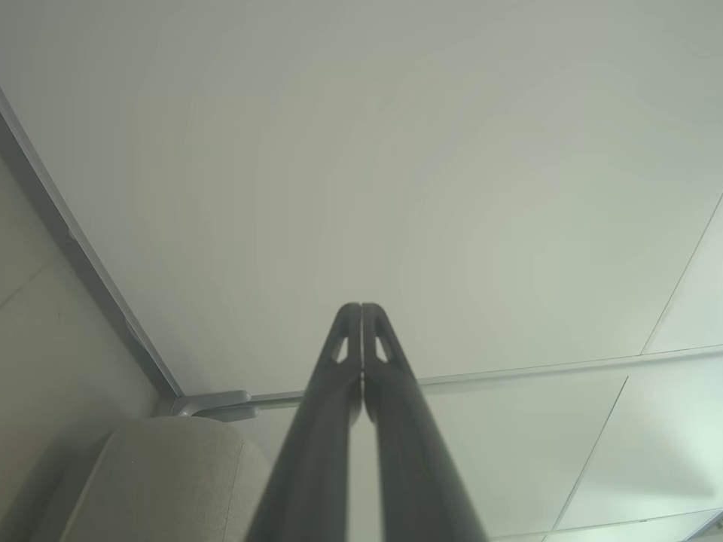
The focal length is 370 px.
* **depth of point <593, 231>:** 692 mm
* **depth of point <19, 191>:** 632 mm
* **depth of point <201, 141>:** 560 mm
